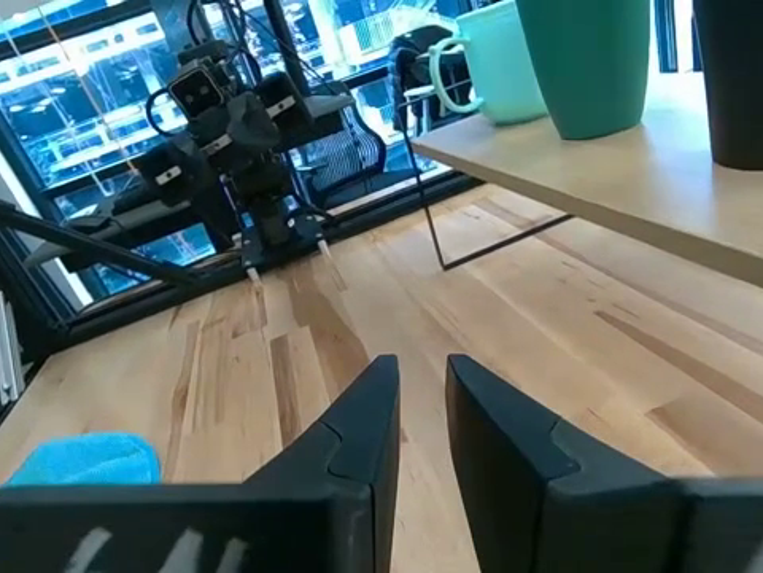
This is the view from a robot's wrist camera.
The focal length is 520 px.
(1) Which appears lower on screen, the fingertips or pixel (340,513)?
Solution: pixel (340,513)
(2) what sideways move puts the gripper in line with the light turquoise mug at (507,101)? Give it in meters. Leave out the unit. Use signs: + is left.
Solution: -0.098
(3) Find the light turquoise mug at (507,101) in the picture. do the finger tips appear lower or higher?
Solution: lower
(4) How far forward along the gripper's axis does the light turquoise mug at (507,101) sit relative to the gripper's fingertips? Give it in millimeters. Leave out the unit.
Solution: 364
